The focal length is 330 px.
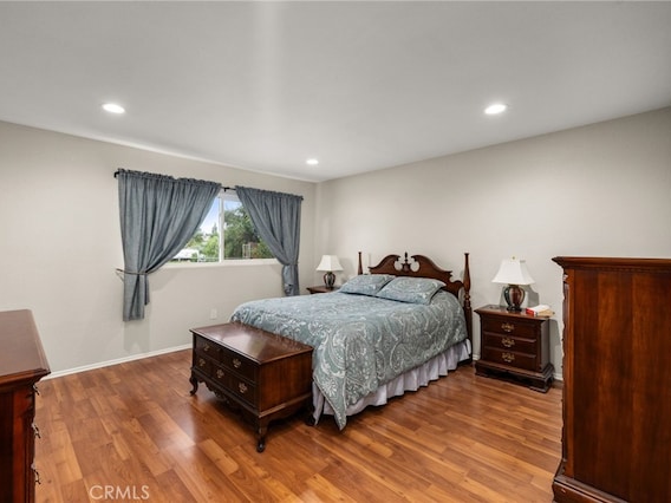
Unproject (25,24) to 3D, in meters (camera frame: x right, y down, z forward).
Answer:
(-1.59, -1.16, 1.61)

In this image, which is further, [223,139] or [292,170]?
[292,170]

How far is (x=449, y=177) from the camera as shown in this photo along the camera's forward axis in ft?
13.4

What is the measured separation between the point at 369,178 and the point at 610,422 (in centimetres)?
393

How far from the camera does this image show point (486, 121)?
2.99 meters

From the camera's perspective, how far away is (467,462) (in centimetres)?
202

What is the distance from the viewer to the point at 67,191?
3.19 meters

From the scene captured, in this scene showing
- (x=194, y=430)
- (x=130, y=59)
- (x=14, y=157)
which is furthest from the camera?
(x=14, y=157)

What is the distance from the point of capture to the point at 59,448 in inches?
79.5

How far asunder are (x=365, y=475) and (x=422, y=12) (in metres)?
2.44

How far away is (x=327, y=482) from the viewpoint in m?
1.82

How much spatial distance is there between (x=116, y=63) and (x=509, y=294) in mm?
3701

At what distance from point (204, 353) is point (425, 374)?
2026 mm

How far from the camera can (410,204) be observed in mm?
4433

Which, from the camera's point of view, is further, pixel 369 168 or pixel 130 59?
pixel 369 168

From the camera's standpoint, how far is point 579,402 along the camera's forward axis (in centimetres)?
158

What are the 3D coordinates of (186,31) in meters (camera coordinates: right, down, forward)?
(-0.79, -1.15, 1.69)

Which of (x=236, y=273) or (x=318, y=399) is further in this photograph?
(x=236, y=273)

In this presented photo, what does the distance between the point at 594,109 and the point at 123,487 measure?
13.7 ft

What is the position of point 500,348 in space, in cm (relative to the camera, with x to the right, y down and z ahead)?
(158, 94, 329)

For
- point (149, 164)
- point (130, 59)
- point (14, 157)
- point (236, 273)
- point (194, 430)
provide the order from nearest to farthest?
point (130, 59), point (194, 430), point (14, 157), point (149, 164), point (236, 273)

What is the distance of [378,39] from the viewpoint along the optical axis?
1801 mm

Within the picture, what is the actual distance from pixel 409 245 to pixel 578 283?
286cm
